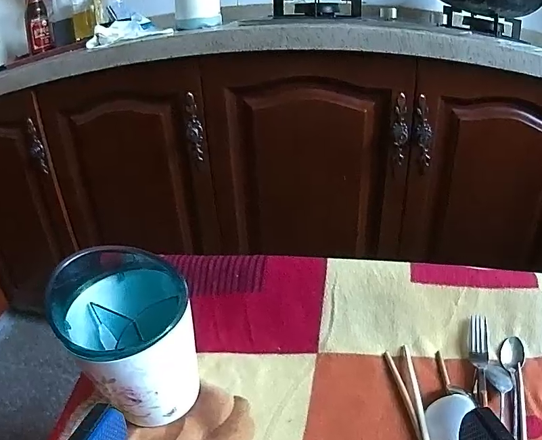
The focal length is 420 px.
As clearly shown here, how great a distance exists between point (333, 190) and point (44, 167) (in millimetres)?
680

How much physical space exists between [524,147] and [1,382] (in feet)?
4.914

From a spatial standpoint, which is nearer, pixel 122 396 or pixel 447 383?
pixel 122 396

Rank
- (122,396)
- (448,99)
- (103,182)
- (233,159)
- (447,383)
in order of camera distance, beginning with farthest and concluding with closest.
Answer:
1. (103,182)
2. (233,159)
3. (448,99)
4. (447,383)
5. (122,396)

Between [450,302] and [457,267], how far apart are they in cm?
4.4

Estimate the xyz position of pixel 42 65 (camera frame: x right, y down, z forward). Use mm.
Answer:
(-488, -358, 768)

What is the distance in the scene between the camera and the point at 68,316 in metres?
0.327

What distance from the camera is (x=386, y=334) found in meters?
0.418

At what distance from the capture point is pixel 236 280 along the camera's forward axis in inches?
18.36

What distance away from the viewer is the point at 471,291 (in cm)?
42.4

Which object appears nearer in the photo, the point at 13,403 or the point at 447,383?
the point at 447,383

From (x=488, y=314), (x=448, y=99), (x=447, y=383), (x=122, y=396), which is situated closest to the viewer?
(x=122, y=396)

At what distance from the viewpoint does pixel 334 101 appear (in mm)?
761

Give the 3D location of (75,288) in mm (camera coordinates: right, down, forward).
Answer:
(-177, 56, 345)

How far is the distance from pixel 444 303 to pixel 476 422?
1.173 ft

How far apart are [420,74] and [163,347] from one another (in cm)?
64.8

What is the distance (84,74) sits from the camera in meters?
0.784

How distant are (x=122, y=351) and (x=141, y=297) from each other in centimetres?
8.8

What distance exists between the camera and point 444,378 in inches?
14.53

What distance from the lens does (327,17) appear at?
0.861 metres

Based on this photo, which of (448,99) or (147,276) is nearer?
(147,276)

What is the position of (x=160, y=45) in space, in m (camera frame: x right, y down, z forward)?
(-0.207, -0.338, 0.727)

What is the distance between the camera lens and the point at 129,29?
889 mm
